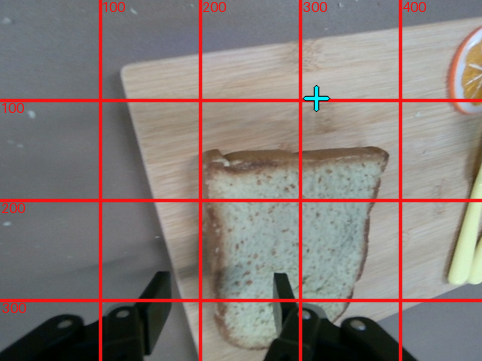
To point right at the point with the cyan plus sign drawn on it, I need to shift 0.055 m to the right and 0.108 m up.
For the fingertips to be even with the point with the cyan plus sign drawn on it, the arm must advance 0.023 m.
